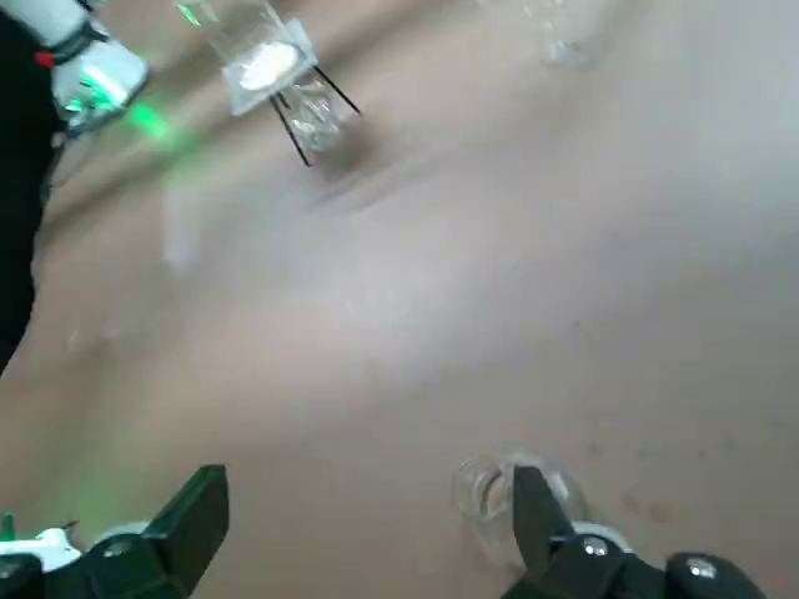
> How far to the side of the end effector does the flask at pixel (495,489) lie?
That's 0.088 m to the right.
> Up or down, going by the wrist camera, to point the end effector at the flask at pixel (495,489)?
Should be down.
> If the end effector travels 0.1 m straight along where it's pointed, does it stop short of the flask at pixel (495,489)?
yes
